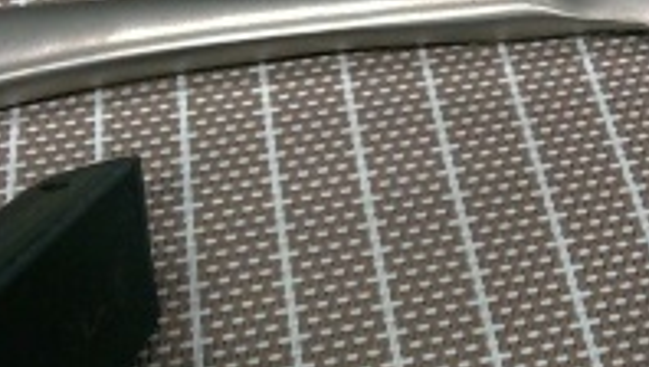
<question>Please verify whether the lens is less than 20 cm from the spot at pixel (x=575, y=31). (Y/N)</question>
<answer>Y.</answer>
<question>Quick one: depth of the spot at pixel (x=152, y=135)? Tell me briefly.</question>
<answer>I'd estimate 11.1 cm.</answer>
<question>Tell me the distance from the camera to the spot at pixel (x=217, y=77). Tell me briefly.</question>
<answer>Roughly 11.4 cm from the viewpoint.</answer>
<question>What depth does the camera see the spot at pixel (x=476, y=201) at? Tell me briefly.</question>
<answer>10.1 cm or so.</answer>
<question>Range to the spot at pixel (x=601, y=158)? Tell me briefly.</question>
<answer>About 10.1 cm from the camera.</answer>
